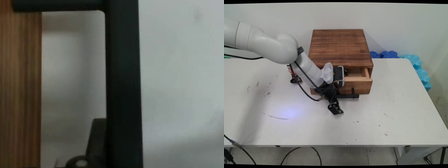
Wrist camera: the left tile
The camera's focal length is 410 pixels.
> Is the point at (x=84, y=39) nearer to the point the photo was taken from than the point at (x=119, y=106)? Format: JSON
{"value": false}
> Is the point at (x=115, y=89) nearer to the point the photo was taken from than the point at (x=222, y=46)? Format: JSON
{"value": true}
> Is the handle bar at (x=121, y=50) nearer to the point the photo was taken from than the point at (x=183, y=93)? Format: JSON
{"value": true}
